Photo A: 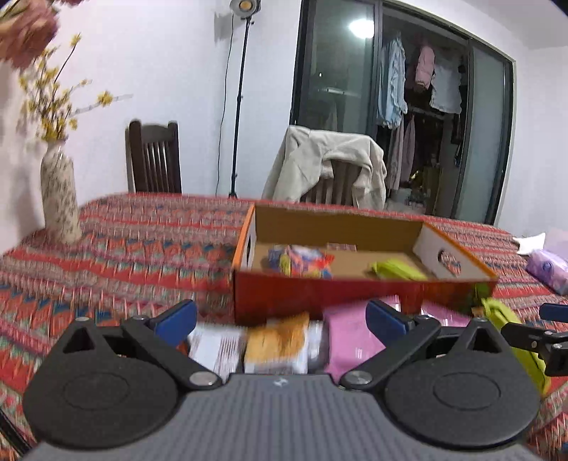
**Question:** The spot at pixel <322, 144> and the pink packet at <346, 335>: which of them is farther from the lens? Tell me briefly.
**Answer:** That's the spot at pixel <322, 144>.

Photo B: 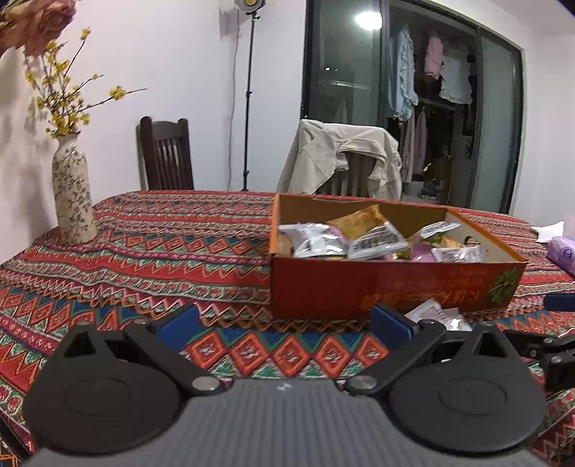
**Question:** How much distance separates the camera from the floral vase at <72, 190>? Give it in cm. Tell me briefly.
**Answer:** It's roughly 33.1 centimetres from the lens.

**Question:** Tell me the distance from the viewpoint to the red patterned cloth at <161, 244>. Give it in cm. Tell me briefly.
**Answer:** The depth is 38.8 centimetres.

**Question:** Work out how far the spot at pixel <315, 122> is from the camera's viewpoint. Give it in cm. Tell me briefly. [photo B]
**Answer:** The spot at pixel <315, 122> sits about 115.9 centimetres away.

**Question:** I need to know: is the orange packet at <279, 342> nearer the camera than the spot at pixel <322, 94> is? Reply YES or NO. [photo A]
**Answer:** YES

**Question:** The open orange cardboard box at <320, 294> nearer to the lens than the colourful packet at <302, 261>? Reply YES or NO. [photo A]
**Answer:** YES

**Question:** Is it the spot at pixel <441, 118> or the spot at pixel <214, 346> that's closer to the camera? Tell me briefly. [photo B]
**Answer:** I'd say the spot at pixel <214, 346>.

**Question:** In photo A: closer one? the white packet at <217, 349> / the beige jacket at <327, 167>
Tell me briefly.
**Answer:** The white packet, it seems.

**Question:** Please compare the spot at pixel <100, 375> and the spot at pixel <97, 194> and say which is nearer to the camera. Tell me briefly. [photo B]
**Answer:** Going with the spot at pixel <100, 375>.

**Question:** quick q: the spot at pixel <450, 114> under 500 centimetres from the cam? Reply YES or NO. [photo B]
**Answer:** YES

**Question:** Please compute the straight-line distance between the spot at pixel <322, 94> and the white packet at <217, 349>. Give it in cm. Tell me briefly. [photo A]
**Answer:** 212.0 centimetres or so.

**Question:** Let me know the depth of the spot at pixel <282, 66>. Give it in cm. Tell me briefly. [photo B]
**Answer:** Looks like 163.3 centimetres.

